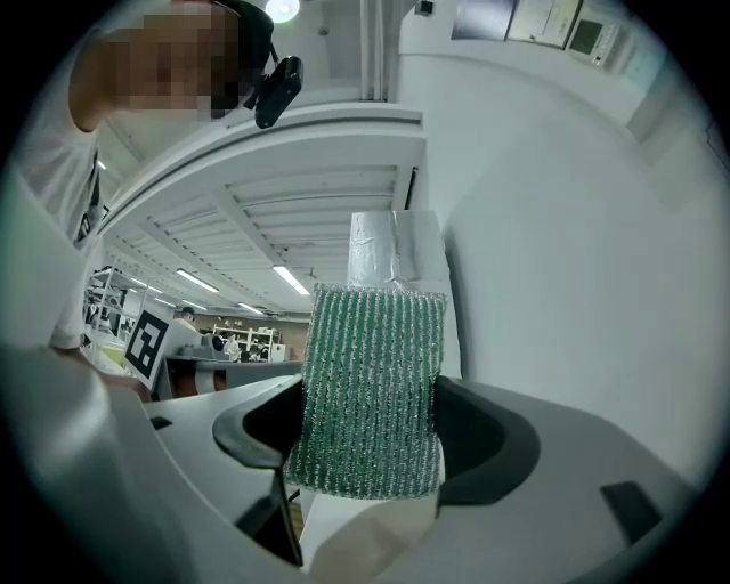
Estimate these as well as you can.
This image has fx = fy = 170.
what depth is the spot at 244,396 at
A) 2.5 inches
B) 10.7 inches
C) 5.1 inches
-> A)
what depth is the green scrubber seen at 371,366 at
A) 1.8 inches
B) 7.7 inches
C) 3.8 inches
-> C)
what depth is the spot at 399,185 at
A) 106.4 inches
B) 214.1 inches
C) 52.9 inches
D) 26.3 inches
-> C)
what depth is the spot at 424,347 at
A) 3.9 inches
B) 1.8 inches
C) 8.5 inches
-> A)
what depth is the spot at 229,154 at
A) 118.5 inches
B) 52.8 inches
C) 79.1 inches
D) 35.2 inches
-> D)
